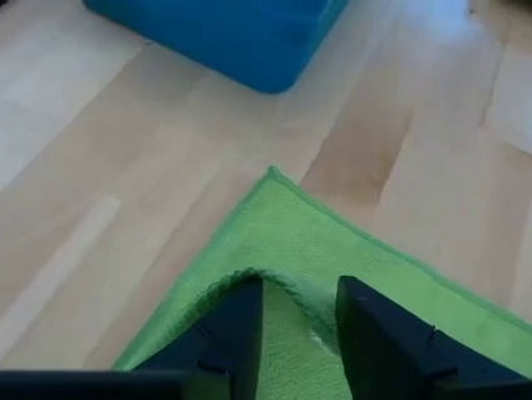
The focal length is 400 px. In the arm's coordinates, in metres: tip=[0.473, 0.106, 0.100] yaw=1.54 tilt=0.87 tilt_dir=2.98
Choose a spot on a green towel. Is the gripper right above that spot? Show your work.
Green towel: pixel (282, 240)
Spot straight below the gripper: (255, 365)
Error right in the picture ≈ 0.014 m
Error up in the picture ≈ 0.067 m
Picture right, in the arm's axes = (cos(yaw), sin(yaw)) = (cos(1.54), sin(1.54)) = (0.031, 1.000)
Picture up, in the arm's axes = (-sin(yaw), cos(yaw)) = (-1.000, 0.031)
Move = error right · picture right + error up · picture up = 0.014 · (0.031, 1.000) + 0.067 · (-1.000, 0.031) = (-0.067, 0.016) m
Target = tip + move = (0.473, 0.106) + (-0.067, 0.016) = (0.406, 0.122) m
Length of the move = √((-0.067)² + 0.016²) = 0.069 m
Lined up (within 0.02 m)? 0.069 ≥ 0.02, so no
